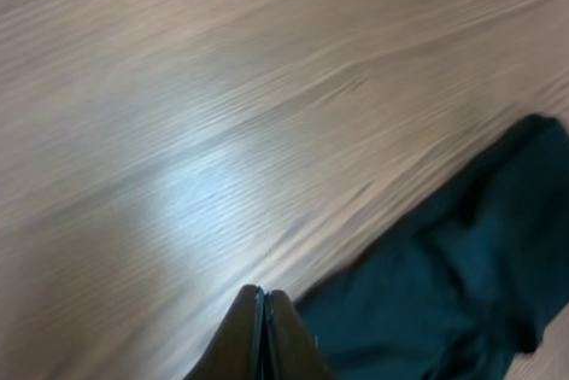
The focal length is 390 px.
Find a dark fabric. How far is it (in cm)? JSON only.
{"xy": [445, 303], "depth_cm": 32.3}
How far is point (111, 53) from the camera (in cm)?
30.2
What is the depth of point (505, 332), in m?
0.329
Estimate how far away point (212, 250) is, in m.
0.301
